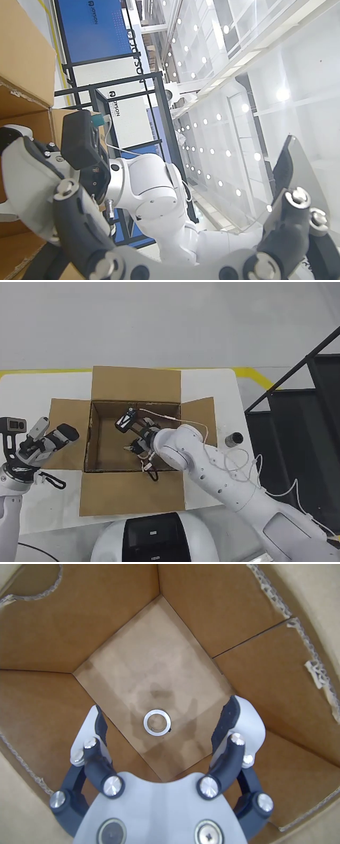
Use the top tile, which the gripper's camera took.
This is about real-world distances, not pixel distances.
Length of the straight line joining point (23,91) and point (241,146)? About 5.79 m
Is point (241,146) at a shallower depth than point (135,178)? No
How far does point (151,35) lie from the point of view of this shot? About 5.84 m
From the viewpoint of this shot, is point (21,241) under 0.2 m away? No
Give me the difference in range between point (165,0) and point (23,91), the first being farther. About 5.00 m
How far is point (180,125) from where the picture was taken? About 7.22 m
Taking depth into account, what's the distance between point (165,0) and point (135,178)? About 6.25 m
